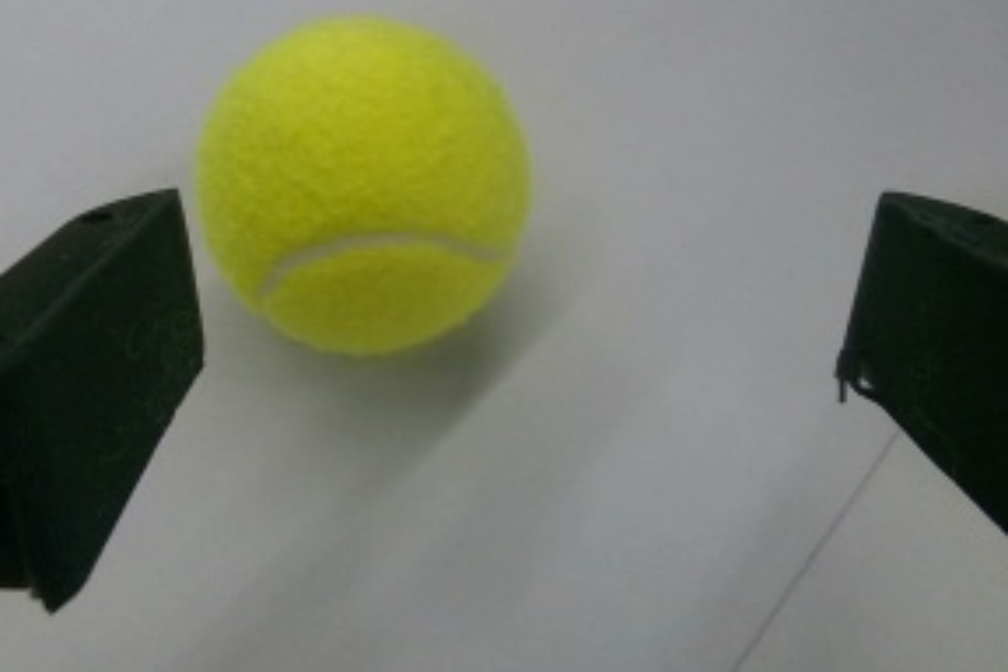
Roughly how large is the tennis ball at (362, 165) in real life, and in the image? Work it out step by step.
Real size: about 6.0 cm
Opposite edges: (362, 19), (362, 351)
Size in the image = 351 - 19 = 332 px
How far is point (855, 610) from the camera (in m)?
0.15
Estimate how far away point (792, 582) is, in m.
0.15
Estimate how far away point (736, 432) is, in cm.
16.9
